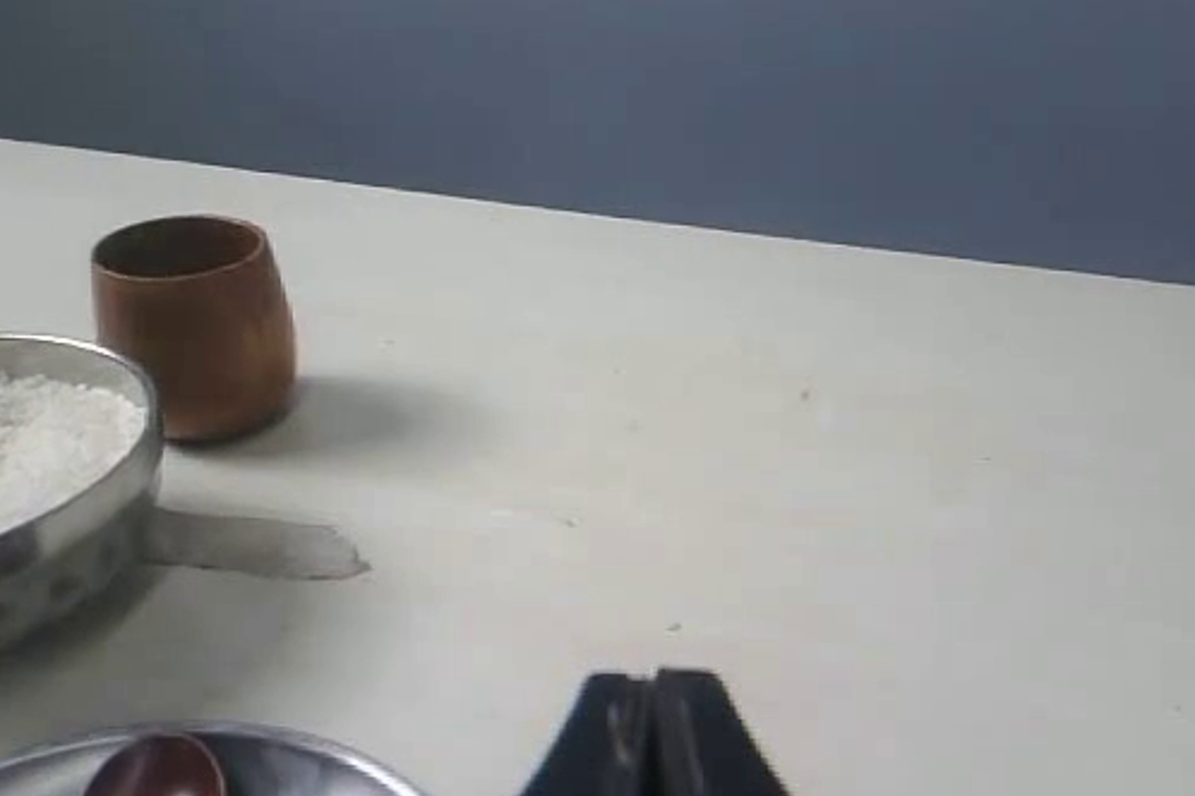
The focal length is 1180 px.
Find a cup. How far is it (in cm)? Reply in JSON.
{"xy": [193, 308], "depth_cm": 44.8}
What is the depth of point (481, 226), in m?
0.69
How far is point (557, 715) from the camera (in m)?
0.37
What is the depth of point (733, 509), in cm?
46.0
